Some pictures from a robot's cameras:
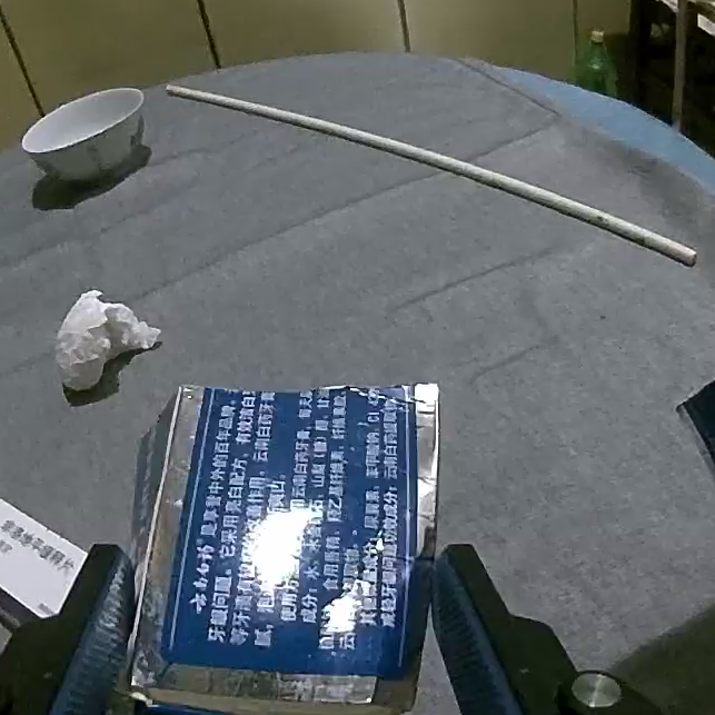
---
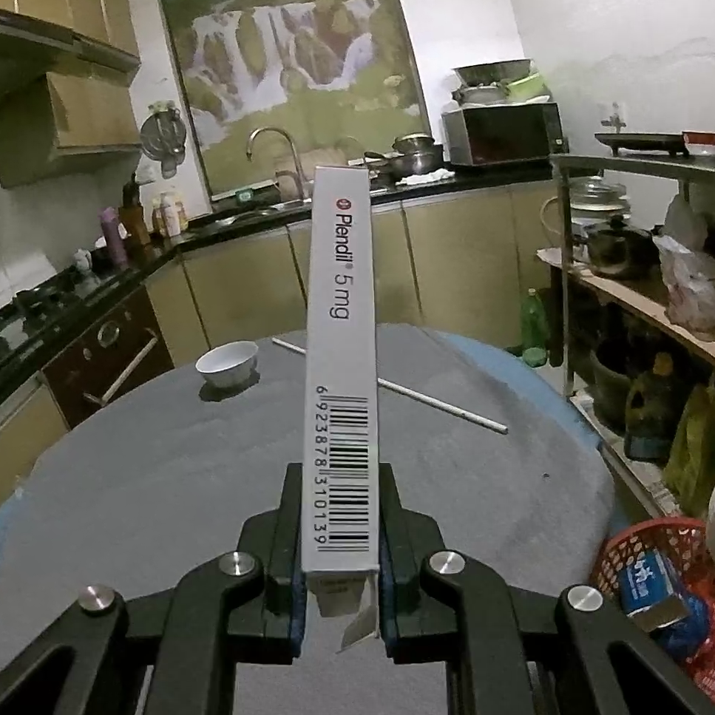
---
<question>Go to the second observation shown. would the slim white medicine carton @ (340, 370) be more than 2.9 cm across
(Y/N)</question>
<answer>N</answer>
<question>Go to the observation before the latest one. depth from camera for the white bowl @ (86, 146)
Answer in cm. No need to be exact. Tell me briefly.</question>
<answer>I'd estimate 53 cm.</answer>
